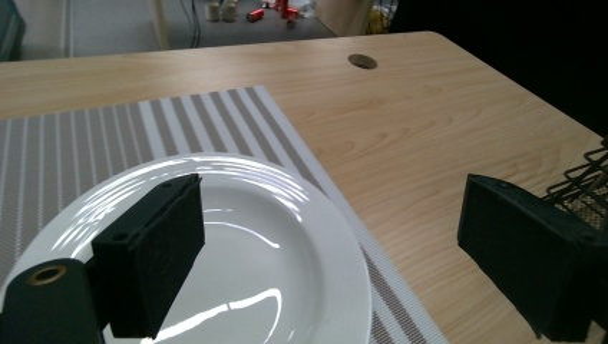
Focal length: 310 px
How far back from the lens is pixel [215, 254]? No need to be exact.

232 millimetres

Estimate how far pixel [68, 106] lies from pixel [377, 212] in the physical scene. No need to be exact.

339 millimetres

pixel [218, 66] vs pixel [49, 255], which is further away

pixel [218, 66]

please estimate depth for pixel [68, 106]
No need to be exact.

327 millimetres

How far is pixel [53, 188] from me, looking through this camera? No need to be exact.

257 millimetres

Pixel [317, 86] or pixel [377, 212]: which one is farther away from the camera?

pixel [317, 86]

